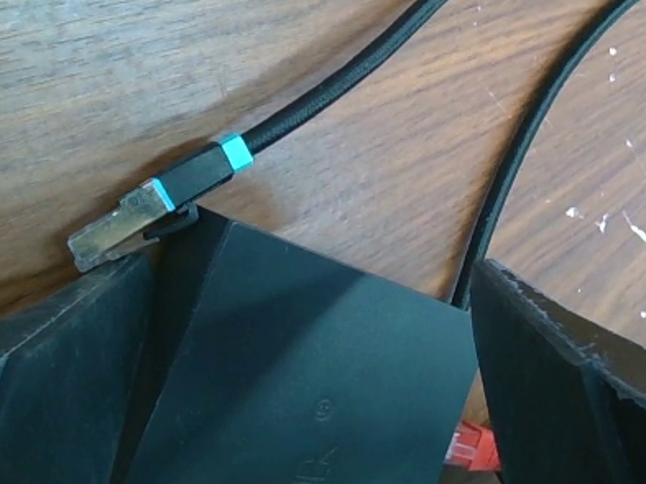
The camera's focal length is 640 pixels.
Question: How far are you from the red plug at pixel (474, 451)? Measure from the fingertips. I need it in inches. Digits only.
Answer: 4.3

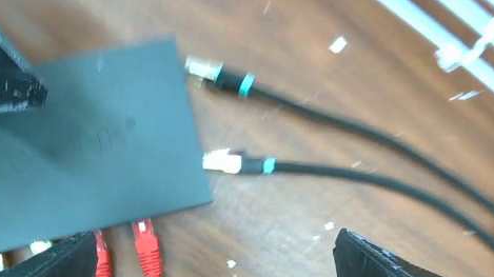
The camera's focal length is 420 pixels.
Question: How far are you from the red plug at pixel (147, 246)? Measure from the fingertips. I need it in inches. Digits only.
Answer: 4.0

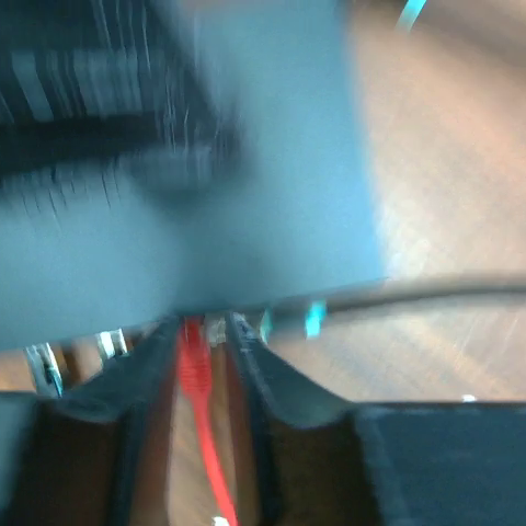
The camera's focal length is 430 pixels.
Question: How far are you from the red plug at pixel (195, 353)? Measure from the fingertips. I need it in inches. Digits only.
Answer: 0.7

